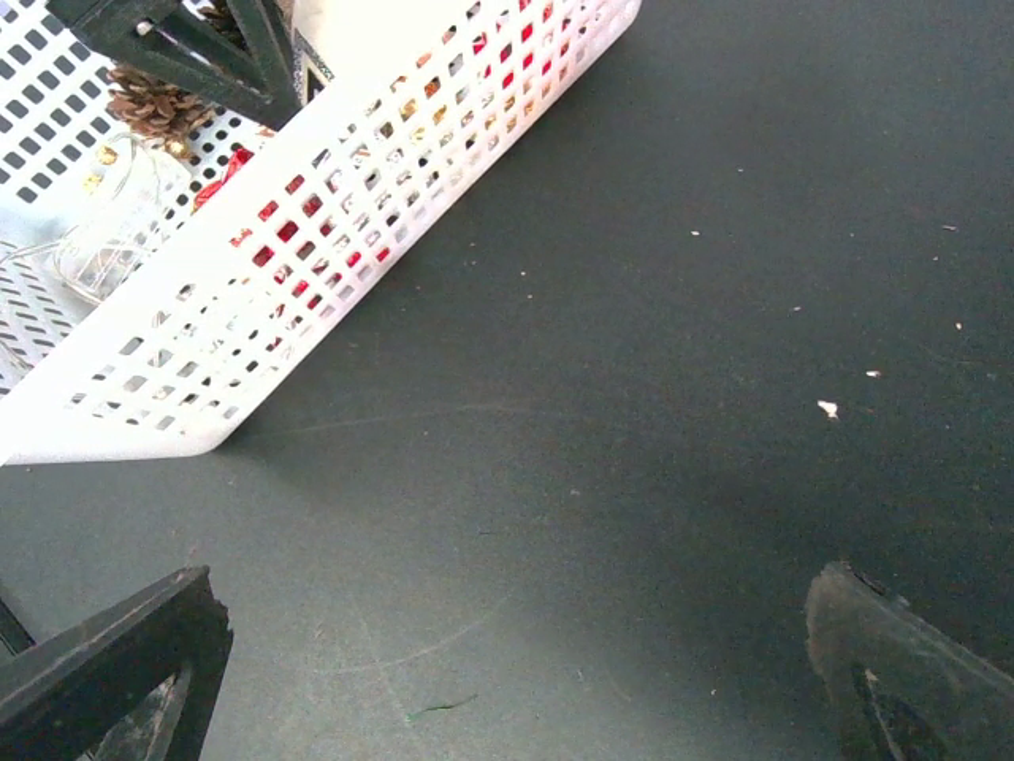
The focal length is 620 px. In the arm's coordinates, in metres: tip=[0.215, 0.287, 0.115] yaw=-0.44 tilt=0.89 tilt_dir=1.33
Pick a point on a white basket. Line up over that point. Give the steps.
White basket: at (156, 373)
Where the gripper would land: (601, 625)
Gap right in the image: about -0.117 m
Gap up in the image: about 0.066 m
Image right, in the arm's axes = (cos(yaw), sin(yaw)) = (cos(-0.44), sin(-0.44)) = (0.905, -0.426)
Image up, in the arm's axes = (-sin(yaw), cos(yaw)) = (0.426, 0.905)
Move = gap right * image right + gap up * image up = -0.117 * (0.905, -0.426) + 0.066 * (0.426, 0.905) = (-0.078, 0.110) m
New position = tip + move = (0.215, 0.287) + (-0.078, 0.110) = (0.137, 0.397) m
Length of the move = sqrt((-0.078)^2 + 0.110^2) = 0.135 m
Lined up to begin with (within 0.02 m)? 0.135 >= 0.02, so no
